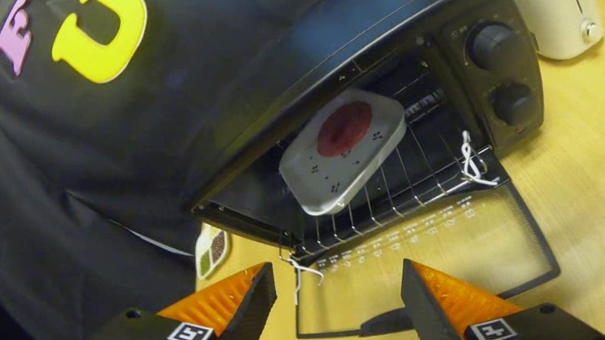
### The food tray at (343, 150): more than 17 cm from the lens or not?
yes

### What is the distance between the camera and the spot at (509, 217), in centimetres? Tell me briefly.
Around 17.8 cm.

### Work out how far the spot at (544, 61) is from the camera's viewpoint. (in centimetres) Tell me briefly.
Depth: 20.3 cm.

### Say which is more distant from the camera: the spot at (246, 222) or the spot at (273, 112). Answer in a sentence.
My answer is the spot at (246, 222).

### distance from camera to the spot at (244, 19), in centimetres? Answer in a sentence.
The spot at (244, 19) sits about 46.5 cm away.

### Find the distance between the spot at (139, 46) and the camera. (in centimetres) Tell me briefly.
45.5 cm, roughly.

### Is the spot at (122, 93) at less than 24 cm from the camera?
no

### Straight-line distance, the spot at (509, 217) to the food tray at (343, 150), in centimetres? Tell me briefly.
About 19.0 cm apart.

